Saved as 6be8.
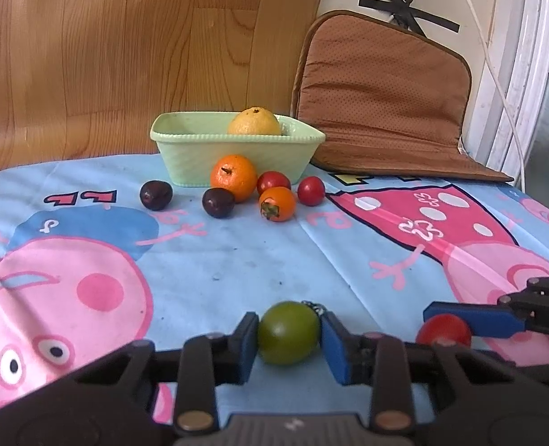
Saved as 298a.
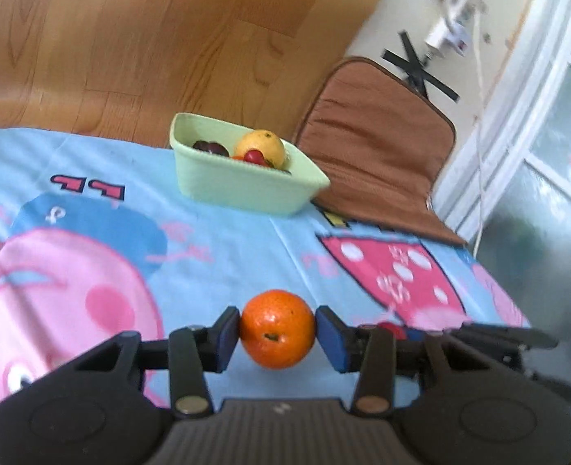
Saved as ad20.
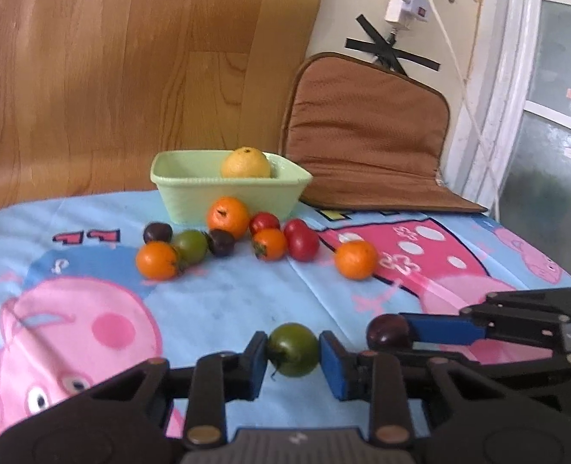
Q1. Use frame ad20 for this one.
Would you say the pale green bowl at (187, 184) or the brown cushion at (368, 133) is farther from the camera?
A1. the brown cushion

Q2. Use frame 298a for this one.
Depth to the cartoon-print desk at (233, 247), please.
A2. roughly 25.0 centimetres

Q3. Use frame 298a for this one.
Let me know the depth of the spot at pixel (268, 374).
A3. roughly 16.5 centimetres

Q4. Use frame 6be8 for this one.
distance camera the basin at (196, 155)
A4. roughly 28.7 centimetres

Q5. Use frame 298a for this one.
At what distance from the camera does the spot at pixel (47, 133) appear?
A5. roughly 27.5 centimetres

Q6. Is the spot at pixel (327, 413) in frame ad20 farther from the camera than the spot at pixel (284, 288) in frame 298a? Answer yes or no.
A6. no

